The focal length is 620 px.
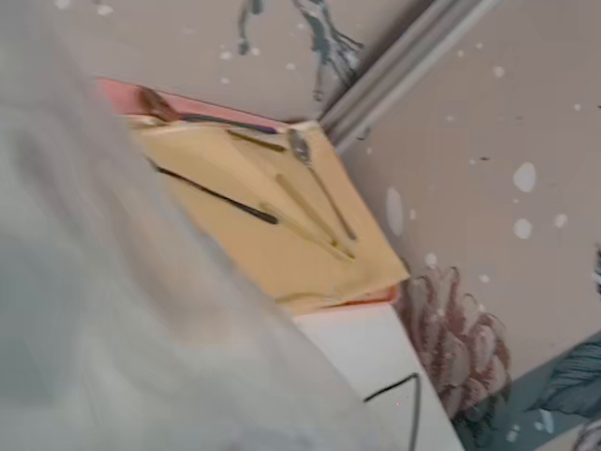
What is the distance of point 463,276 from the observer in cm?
83.2

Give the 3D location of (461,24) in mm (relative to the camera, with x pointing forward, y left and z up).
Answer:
(818, -219, 250)

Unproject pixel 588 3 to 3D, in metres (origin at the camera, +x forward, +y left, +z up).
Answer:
(0.714, -0.348, 0.250)

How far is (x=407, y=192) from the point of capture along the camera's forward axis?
35.07 inches

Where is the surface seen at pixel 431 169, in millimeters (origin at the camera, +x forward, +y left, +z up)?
(866, -189, 73)

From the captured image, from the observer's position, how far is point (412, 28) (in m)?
0.89

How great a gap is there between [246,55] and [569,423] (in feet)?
1.93

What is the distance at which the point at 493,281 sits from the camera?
2.632 ft

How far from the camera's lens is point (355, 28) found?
0.85 m

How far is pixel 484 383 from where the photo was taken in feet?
2.67

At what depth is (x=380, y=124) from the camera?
3.032 ft

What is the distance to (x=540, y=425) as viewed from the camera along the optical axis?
29.95 inches

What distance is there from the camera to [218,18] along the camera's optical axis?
2.373ft
